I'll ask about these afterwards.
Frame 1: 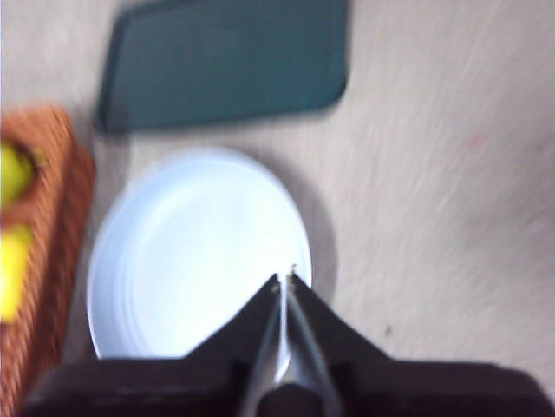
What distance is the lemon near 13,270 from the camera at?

347 mm

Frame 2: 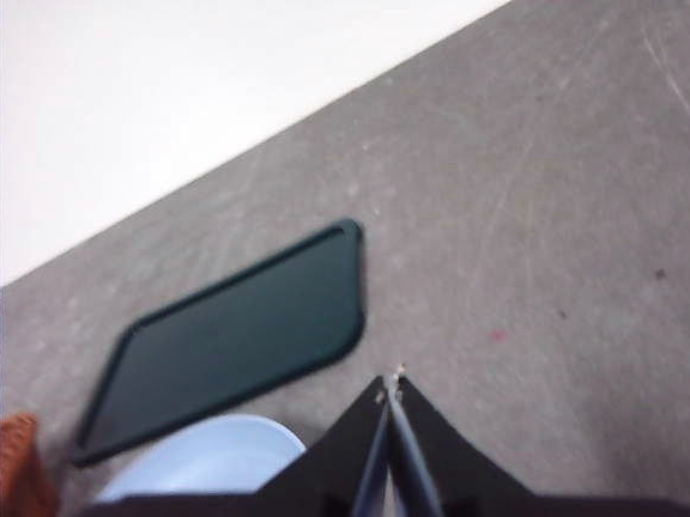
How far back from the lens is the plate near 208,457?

342 mm

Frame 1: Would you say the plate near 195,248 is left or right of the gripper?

Left

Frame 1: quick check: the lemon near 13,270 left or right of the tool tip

Left

